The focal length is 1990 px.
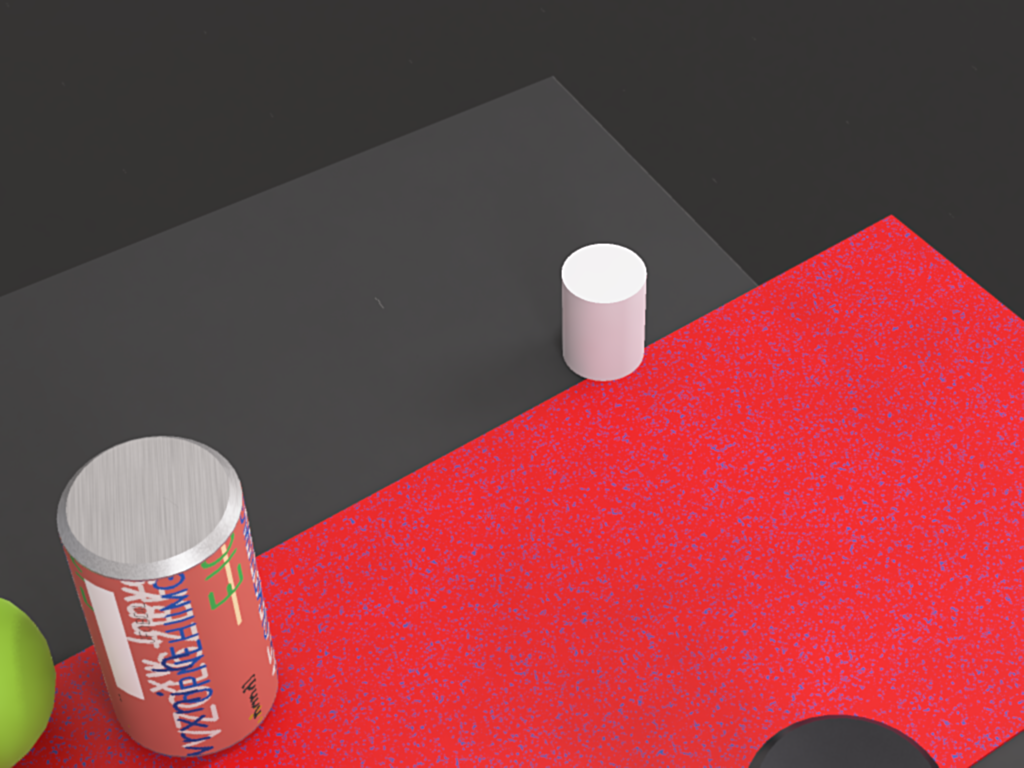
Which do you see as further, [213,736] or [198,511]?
[213,736]

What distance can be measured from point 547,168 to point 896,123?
1544mm

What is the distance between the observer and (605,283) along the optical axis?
0.876 m

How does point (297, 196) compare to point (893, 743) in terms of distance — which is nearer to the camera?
point (893, 743)

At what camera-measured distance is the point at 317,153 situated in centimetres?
245.7

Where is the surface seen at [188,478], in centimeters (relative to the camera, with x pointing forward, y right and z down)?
(71.3, -11.6, 3.4)

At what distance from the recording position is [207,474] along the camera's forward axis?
714 mm

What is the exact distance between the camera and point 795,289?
3.089ft

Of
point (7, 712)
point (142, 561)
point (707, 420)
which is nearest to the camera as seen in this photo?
point (142, 561)

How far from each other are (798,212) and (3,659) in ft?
5.695

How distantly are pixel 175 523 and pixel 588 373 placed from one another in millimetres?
261

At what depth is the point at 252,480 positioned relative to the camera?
0.873m

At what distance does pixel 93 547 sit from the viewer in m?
0.693

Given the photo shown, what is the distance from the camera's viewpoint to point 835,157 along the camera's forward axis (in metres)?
2.426

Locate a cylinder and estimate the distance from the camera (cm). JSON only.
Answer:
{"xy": [603, 311], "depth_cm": 87.2}

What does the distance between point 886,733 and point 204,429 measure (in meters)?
0.377

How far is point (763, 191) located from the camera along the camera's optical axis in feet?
7.834

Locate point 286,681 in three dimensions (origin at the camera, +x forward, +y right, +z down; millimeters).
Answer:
(799, -91, 119)
